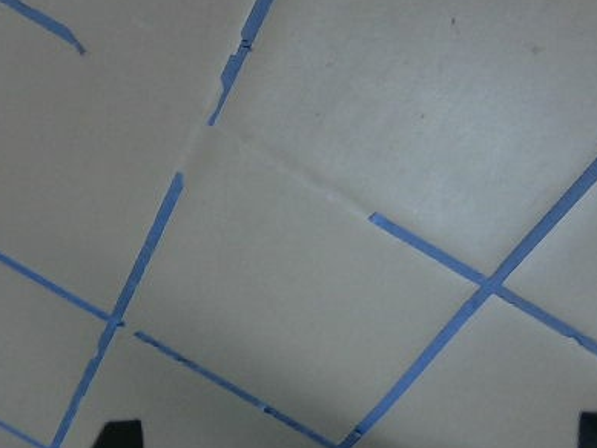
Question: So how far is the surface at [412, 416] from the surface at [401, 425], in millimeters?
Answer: 16 mm

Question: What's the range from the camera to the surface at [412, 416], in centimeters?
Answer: 62.2 cm

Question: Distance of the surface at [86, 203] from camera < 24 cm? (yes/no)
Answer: no

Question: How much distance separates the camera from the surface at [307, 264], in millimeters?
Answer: 562 mm

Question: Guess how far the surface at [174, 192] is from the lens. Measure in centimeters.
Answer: 55.9 cm

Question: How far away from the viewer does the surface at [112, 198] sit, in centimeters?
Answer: 57.9 cm

